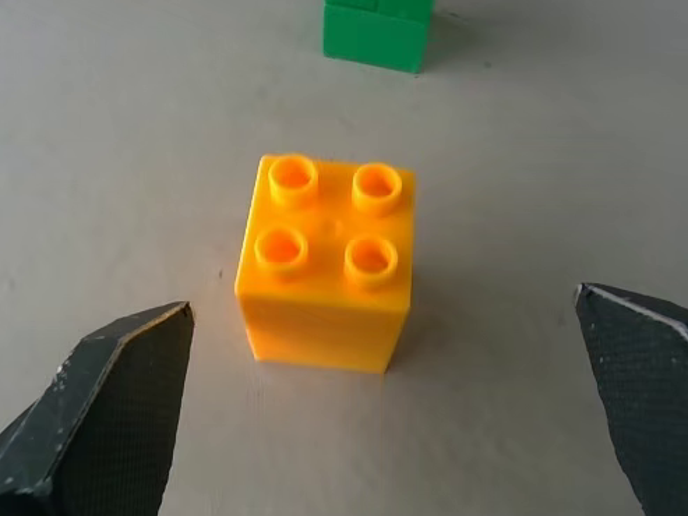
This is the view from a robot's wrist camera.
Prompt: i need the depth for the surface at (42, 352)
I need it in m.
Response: 0.127

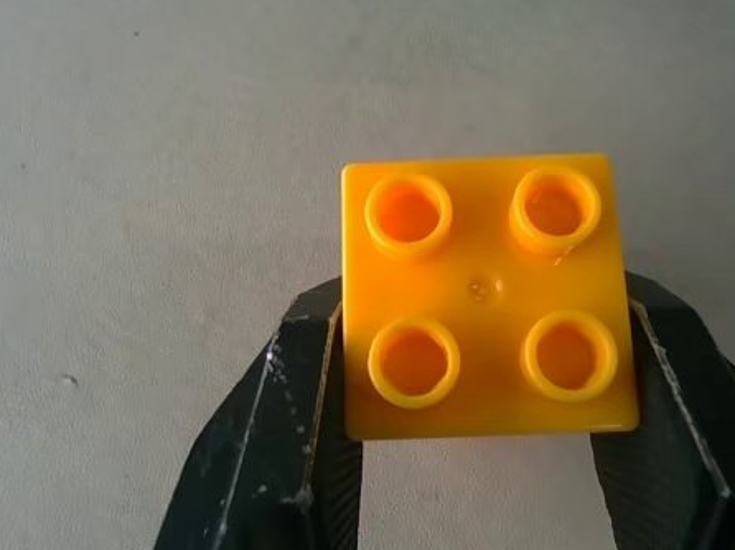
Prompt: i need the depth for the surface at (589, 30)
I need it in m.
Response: 0.135

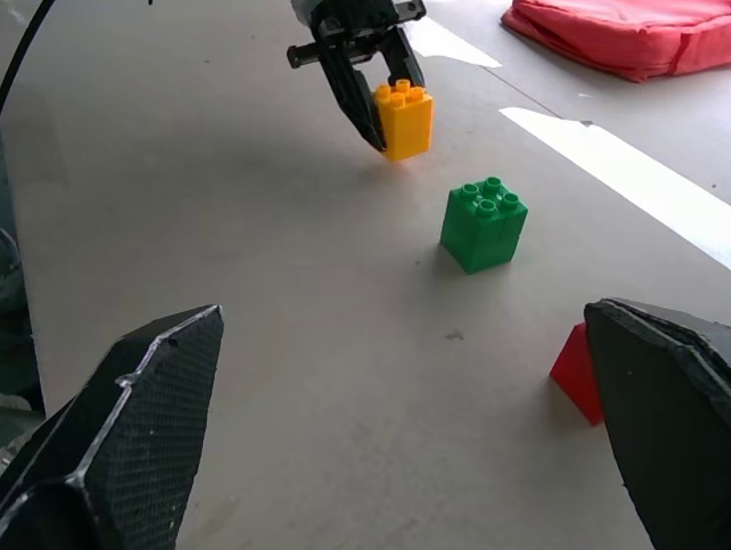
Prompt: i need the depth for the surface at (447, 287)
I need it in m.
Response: 0.287

